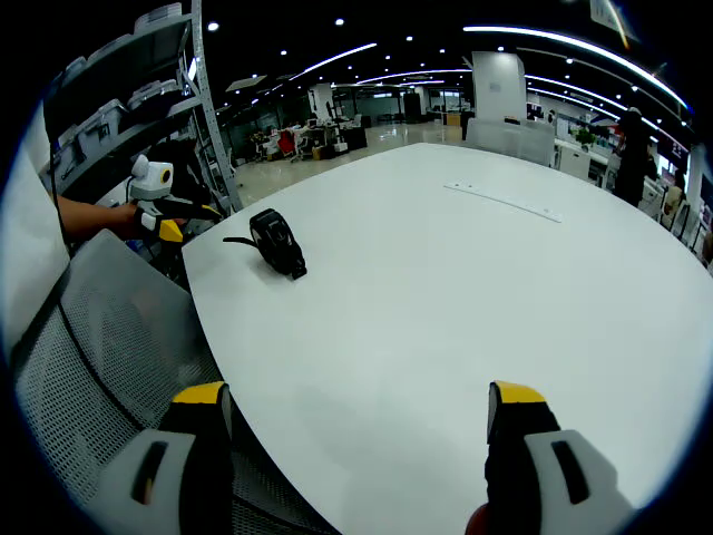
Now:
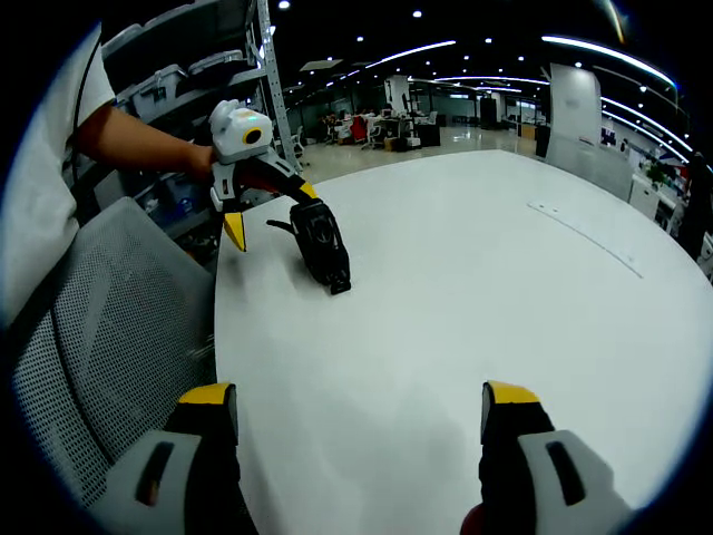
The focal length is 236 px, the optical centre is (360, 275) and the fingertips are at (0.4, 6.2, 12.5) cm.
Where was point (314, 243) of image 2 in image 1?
[274, 241]
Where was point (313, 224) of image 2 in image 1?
[271, 227]
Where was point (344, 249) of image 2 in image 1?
[297, 244]
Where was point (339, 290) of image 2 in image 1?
[298, 275]
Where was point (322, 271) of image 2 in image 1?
[282, 263]
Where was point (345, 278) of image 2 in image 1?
[301, 265]
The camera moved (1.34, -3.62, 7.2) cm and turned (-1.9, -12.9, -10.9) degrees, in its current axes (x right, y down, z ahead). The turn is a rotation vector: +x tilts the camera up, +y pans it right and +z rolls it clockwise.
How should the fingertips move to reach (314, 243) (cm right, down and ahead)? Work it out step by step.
Match in image 1: (274, 241)
Lens distortion: too large to triangulate
Depth by eye ≈ 24.9 cm
Right of the camera = (x − centre x) × depth ÷ focal length = (314 − 360) × 24.9 ÷ 236 = -4.9 cm
Down from the camera = (y − centre y) × depth ÷ focal length = (243 − 275) × 24.9 ÷ 236 = -3.4 cm
Offset = (right, down, depth) − fingertips = (-4.9, -3.4, 24.9) − (0.4, 6.2, 12.5) = (-5.3, -9.6, 12.4) cm
Between the fingers? no
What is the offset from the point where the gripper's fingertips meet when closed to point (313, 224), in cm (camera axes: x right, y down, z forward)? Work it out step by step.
Match in image 1: (271, 227)
Lens distortion: too large to triangulate
Depth by eye ≈ 24.6 cm
Right of the camera ≈ -5.1 cm
Down from the camera ≈ -5.5 cm
Offset = (right, down, depth) − fingertips = (-5.1, -5.5, 24.6) − (0.4, 6.2, 12.5) = (-5.5, -11.7, 12.1) cm
Between the fingers? no
